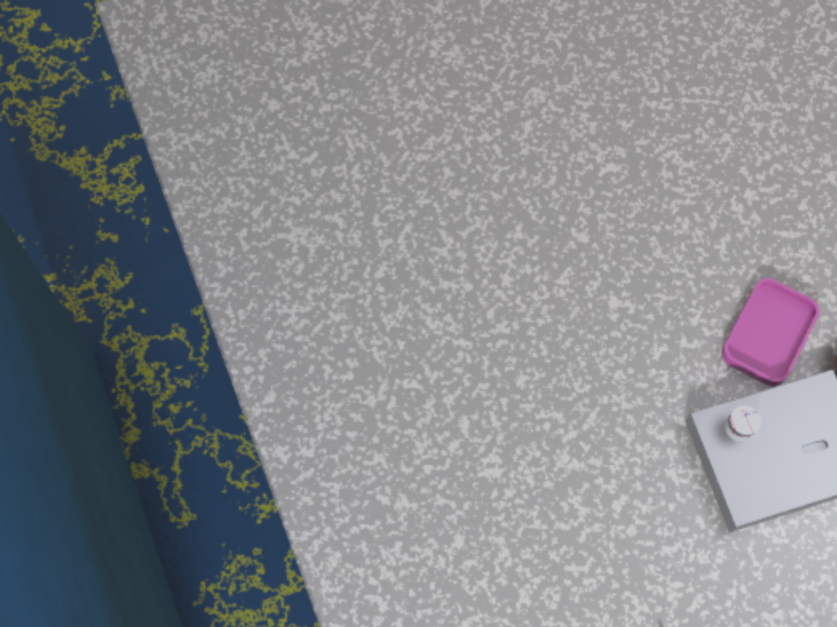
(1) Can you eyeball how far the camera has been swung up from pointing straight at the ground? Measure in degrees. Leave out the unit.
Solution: 21
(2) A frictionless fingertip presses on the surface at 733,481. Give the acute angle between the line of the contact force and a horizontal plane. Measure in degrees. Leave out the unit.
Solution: 90
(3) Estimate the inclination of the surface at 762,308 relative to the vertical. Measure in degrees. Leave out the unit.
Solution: 90
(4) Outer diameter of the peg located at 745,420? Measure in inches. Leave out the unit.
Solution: 0.8
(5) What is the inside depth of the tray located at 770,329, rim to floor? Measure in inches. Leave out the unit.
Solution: 0.3
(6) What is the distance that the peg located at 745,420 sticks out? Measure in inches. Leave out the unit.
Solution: 0.7
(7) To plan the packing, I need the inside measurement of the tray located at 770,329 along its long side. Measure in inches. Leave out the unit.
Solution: 2.7
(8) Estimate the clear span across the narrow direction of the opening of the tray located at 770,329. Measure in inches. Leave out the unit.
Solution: 1.8
